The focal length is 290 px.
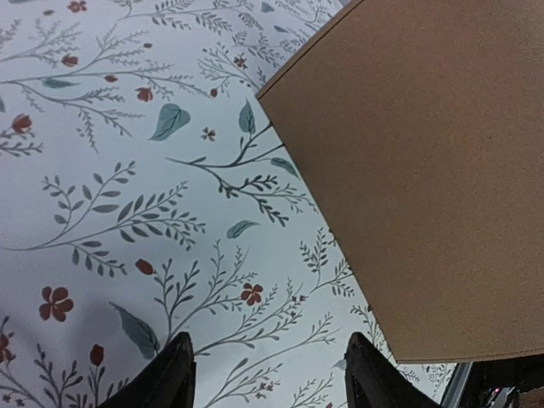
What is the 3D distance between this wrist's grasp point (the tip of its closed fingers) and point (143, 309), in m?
0.067

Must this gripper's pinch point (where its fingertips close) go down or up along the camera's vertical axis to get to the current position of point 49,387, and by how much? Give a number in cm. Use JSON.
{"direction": "down", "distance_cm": 2.9}

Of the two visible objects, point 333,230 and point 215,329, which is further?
point 333,230

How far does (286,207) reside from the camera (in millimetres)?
198

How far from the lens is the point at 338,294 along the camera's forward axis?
0.199 m

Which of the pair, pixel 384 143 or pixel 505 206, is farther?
pixel 384 143

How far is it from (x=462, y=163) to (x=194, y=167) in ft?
0.499

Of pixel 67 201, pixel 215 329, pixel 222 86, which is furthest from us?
pixel 222 86

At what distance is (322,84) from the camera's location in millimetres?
177

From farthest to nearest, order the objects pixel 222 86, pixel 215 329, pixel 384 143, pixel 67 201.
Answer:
pixel 222 86
pixel 384 143
pixel 215 329
pixel 67 201

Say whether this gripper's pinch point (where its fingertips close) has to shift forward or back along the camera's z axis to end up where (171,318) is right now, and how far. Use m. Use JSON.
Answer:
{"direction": "forward", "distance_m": 0.036}

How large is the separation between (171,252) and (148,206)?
0.027 metres

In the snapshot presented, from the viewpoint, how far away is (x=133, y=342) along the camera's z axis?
113 millimetres

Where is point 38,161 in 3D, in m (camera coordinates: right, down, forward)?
(-0.115, -0.019, 0.113)

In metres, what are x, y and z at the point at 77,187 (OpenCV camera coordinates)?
(-0.095, -0.006, 0.122)

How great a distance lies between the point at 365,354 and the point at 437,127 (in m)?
0.121

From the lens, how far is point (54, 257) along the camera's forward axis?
0.345 ft

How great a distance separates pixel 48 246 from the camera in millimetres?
105

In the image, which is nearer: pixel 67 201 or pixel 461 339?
pixel 67 201

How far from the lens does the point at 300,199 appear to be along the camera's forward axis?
0.210 meters

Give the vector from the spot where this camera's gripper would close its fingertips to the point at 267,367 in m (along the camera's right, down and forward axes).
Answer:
(-0.002, 0.044, 0.055)

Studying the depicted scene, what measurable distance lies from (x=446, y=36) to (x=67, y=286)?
0.714 ft

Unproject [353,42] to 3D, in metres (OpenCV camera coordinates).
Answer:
(0.050, -0.093, 0.150)

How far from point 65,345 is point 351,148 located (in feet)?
0.631

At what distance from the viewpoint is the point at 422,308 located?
17.6 cm

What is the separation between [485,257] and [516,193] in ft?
0.139

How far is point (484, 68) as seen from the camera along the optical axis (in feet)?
0.344
